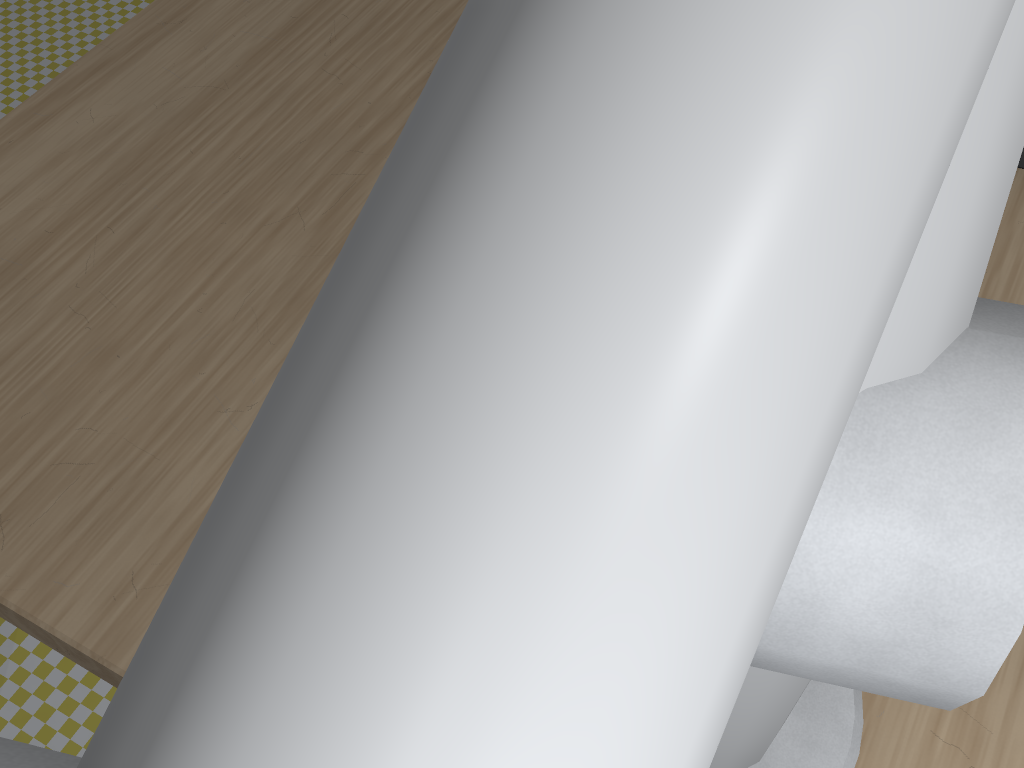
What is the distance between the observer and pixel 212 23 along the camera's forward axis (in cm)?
65.9

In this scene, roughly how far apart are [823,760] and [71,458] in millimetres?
326

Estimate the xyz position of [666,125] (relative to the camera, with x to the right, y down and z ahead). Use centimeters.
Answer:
(1.8, -3.0, 12.7)

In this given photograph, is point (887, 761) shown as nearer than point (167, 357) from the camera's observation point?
Yes

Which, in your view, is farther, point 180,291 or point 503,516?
point 180,291

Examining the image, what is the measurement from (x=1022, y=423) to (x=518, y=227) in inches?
5.57

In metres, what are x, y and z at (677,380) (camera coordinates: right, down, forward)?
(0.019, 0.000, 0.123)

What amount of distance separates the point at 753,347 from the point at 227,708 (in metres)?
0.071

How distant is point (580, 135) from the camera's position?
12.8cm

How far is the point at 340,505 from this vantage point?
12.2 centimetres

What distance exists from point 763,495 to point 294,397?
5.8 cm

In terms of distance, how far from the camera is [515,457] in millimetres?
119

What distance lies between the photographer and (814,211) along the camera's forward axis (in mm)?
130

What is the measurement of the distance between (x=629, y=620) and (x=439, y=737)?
0.024 meters

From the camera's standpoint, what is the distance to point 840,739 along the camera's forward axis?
369 millimetres

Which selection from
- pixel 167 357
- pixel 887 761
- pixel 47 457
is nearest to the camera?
pixel 887 761

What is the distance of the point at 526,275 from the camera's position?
4.90 inches

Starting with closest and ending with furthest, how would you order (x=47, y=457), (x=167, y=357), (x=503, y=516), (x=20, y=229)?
(x=503, y=516) < (x=47, y=457) < (x=167, y=357) < (x=20, y=229)

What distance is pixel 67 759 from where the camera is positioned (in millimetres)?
149

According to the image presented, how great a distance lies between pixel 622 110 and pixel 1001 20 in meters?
0.069

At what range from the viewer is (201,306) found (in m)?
0.524

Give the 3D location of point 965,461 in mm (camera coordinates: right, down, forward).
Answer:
(91, 16, 220)
